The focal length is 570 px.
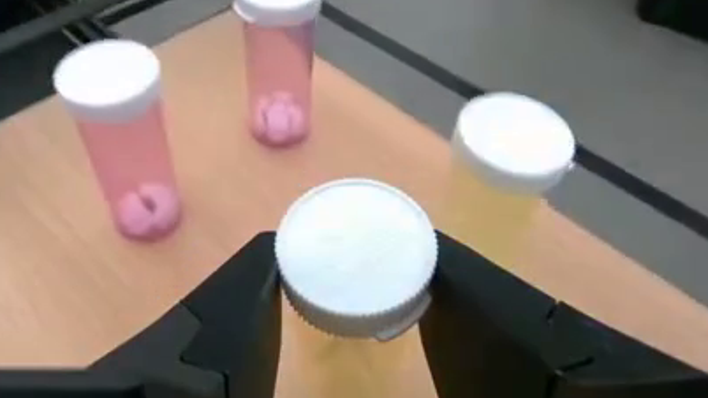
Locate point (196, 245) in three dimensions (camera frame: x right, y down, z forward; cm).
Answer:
(-5.1, 1.5, 18.0)

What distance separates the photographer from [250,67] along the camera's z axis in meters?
0.19

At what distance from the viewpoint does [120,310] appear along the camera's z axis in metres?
0.16

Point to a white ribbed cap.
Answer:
[353, 257]

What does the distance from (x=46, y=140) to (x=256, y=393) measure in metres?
0.17

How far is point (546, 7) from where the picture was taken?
6.991ft

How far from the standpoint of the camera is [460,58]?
1.90m

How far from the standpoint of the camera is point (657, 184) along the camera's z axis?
63.84 inches

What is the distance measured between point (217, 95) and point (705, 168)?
177.3 centimetres

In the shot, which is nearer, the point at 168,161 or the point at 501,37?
the point at 168,161

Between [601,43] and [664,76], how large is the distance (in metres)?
0.23

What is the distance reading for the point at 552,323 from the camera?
7.2 centimetres

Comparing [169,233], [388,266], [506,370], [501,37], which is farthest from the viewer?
[501,37]

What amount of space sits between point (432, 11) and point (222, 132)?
6.542 feet

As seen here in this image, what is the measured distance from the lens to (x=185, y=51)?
23.8 centimetres

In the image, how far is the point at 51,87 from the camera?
0.43 m

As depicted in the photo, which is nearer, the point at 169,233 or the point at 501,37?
the point at 169,233

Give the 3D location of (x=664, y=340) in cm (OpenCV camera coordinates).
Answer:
(8.8, 4.0, 17.7)
